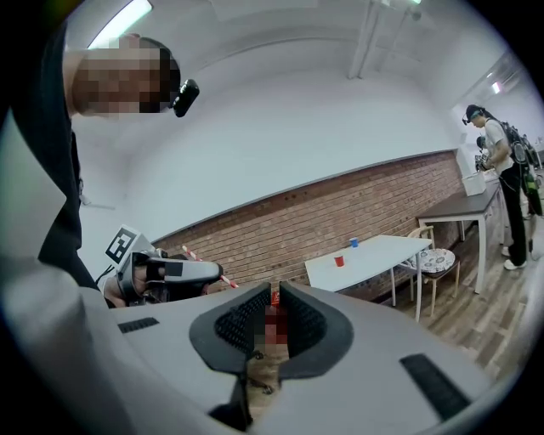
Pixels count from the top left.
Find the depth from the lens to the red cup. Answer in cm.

79.5

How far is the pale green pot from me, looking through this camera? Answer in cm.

Pale green pot not visible

